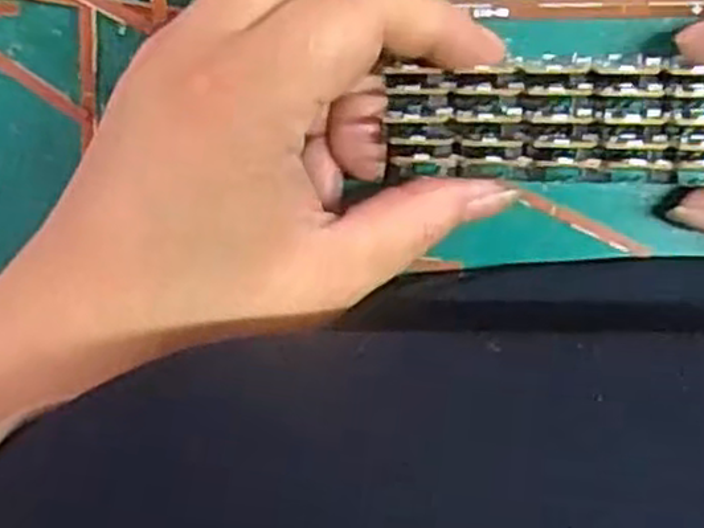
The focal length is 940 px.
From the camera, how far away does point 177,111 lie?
0.656ft

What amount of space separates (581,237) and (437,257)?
4.1 cm

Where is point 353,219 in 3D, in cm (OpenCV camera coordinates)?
(0.1, -1.1, 23.4)

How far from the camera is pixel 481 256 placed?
0.878ft

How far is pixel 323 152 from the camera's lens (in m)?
0.26

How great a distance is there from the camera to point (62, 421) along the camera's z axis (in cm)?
18.7

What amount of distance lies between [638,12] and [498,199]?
0.06 m

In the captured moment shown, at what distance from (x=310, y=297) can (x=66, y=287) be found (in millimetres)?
53

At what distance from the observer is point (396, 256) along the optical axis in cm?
23.5

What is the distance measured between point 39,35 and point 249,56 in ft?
0.34

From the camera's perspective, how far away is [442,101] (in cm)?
23.9

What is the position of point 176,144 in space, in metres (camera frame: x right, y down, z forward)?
(-0.036, -0.025, 0.202)

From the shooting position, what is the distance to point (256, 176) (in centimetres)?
20.7

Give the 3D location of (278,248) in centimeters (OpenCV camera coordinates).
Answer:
(-1.6, -0.4, 21.6)

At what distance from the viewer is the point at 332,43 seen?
20.4cm

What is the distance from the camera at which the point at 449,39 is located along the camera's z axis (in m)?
0.22

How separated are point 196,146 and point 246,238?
0.077 feet
